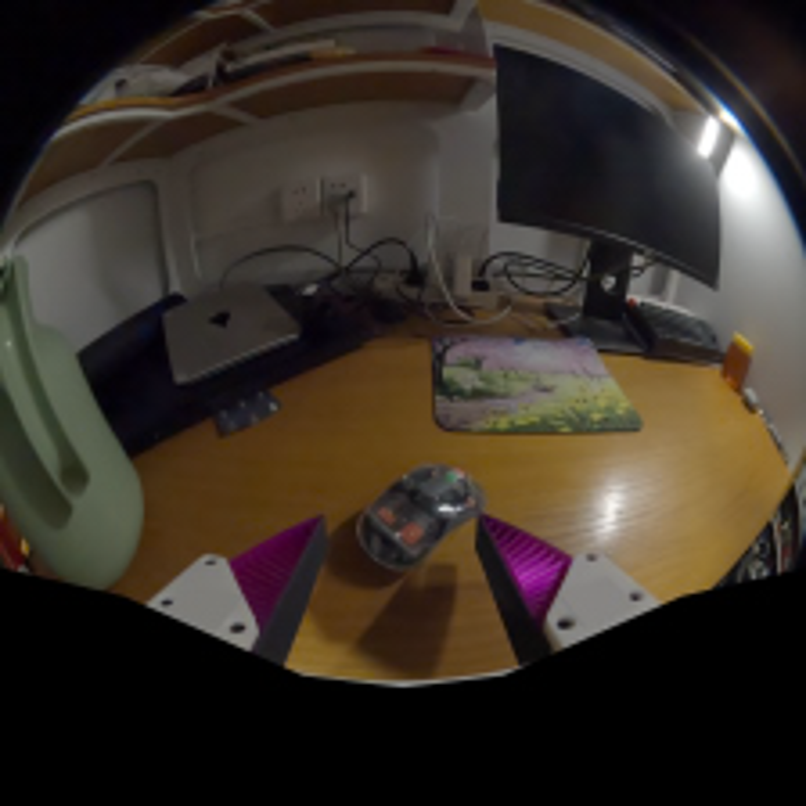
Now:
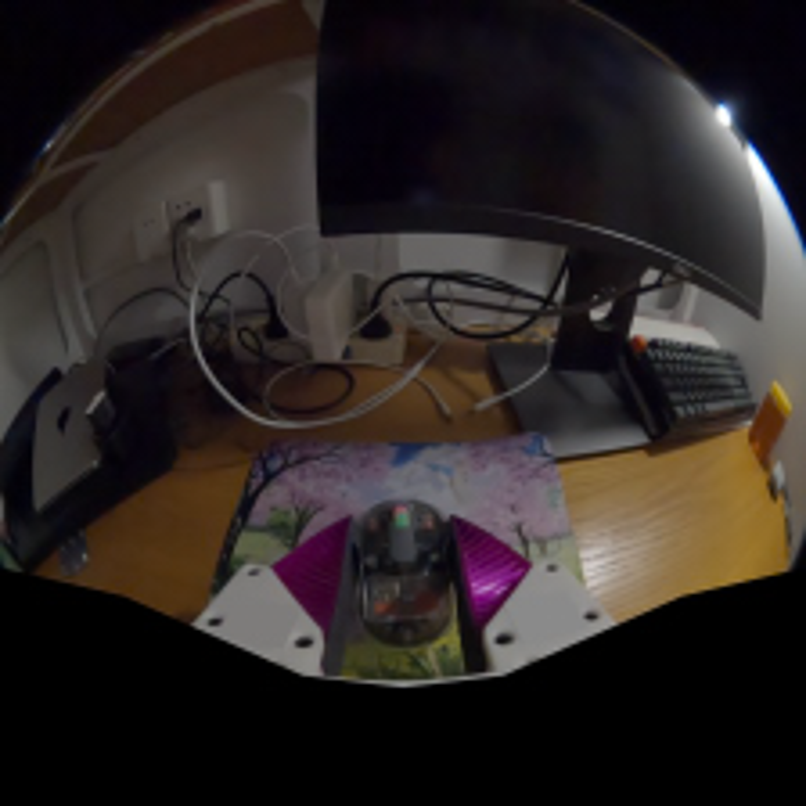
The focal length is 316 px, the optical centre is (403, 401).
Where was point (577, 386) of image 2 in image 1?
[598, 324]
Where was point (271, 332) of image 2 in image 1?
[411, 282]
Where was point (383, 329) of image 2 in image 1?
[486, 286]
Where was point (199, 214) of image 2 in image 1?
[353, 194]
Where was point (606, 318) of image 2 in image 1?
[611, 288]
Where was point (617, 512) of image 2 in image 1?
[631, 375]
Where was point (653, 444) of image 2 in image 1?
[647, 354]
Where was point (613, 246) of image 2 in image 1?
[613, 241]
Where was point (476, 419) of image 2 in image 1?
[548, 331]
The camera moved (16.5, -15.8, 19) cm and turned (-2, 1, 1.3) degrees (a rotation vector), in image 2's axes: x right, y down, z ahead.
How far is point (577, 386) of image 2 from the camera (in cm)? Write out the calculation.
Same point in image 1: (598, 324)
Lens distortion: too large to triangulate
Depth by eye ≈ 32.1 cm
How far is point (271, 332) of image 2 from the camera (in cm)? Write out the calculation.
Same point in image 1: (411, 282)
Lens distortion: too large to triangulate
Depth by eye ≈ 36.9 cm
